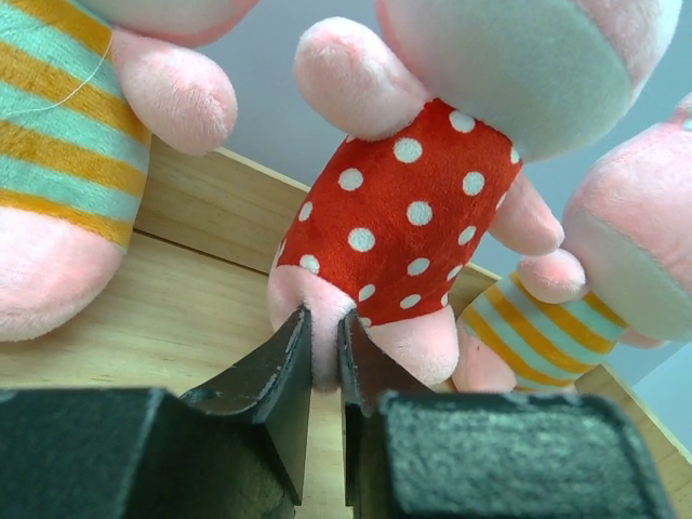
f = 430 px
**The arm nudges the striped outfit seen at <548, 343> directly toward the striped doll seen at <90, 85>. In which image direction does the striped outfit move, left or right?**
left

**If a radar at the camera scanned the scene, which of the polka-dot doll seen at <469, 91> or the striped outfit would give the shorter echo delay?**
the polka-dot doll

**If the image were flipped top-to-bottom, would the striped outfit lie to the left or right of the striped doll seen at <90, 85>?**
right

**For someone facing the lens head-on, which arm, left or right, would have to reach across their body to touch the polka-dot doll seen at <469, 91>?**
right

**If the camera may only move in a straight line, which of the striped outfit or the polka-dot doll seen at <469, 91> is the shorter trip to bump?**
the polka-dot doll

